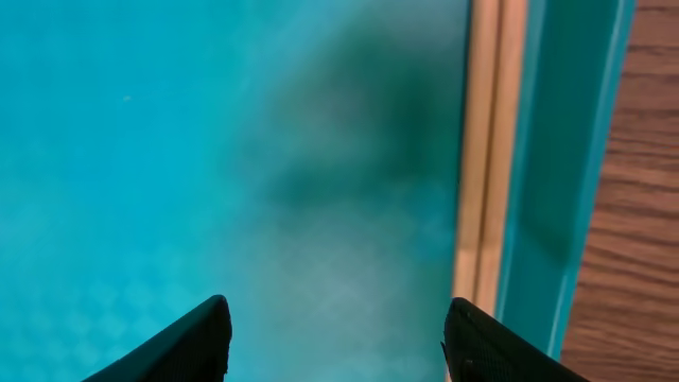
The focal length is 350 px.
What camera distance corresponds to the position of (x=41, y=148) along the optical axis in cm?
13.2

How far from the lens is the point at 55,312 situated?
156mm

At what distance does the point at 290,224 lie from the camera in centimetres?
12.7

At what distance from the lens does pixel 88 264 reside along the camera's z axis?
0.14 metres

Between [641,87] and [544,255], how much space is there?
0.06 metres

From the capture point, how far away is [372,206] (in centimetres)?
12.1

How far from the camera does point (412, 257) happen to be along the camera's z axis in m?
0.12

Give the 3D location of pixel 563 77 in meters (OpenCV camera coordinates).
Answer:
(0.065, -0.032, 0.098)

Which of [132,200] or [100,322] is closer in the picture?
[132,200]

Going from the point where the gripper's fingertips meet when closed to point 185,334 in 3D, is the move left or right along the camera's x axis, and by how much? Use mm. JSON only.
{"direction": "left", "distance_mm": 31}

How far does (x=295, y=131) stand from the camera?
116mm

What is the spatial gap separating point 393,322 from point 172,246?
92 millimetres

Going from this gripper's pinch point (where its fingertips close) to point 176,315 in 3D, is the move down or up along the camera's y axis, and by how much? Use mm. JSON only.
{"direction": "down", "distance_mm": 19}

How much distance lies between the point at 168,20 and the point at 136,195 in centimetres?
6.5

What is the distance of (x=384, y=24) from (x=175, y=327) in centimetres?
9.7

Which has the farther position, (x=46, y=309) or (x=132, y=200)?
(x=46, y=309)

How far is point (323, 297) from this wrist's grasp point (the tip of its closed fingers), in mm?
41

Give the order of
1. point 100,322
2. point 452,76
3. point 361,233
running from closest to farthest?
point 452,76 → point 361,233 → point 100,322

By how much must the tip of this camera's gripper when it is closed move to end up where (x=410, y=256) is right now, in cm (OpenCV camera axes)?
(2.7, -1.1, 3.0)

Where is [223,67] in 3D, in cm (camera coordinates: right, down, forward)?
(-3.7, -4.0, 11.3)

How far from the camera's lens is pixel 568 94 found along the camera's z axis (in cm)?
9.8

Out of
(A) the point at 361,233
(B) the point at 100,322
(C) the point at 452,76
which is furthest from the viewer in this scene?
(B) the point at 100,322

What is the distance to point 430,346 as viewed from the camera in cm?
13.4

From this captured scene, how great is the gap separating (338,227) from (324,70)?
0.05 meters

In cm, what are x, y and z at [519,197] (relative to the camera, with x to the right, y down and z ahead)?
(6.0, 0.3, 11.2)

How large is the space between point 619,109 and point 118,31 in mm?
163

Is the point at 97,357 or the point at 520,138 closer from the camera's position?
the point at 520,138
